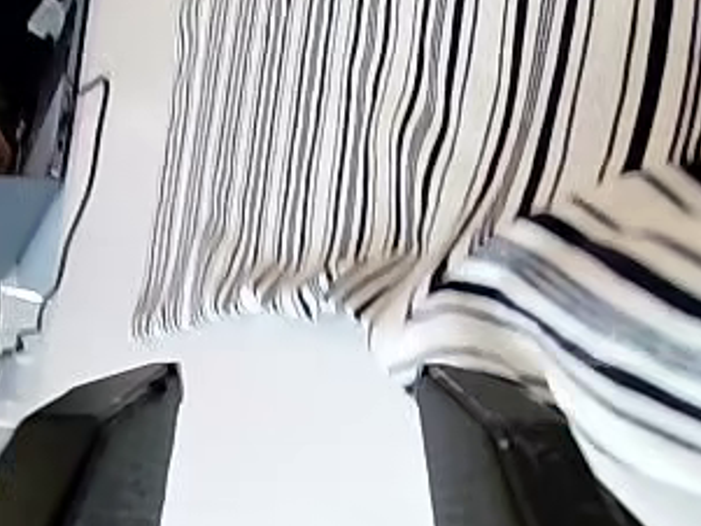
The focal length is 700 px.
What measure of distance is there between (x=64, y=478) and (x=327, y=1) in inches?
9.79

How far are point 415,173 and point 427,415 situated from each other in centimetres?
12.2

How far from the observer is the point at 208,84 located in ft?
1.26

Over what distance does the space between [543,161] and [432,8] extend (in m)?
0.08

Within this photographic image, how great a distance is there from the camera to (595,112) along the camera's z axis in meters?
0.15

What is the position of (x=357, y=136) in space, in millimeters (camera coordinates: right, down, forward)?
(2, -41, 237)

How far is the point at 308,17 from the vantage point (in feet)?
0.96

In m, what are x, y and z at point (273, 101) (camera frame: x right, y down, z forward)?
(-0.033, -0.067, 0.305)

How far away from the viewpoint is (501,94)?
0.18 metres

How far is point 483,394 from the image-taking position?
3.09 inches

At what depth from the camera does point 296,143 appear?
27.5 centimetres

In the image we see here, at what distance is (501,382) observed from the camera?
0.08 metres

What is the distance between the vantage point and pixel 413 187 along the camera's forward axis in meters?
0.20

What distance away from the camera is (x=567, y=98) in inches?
6.36

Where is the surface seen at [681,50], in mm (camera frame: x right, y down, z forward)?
(62, -39, 141)
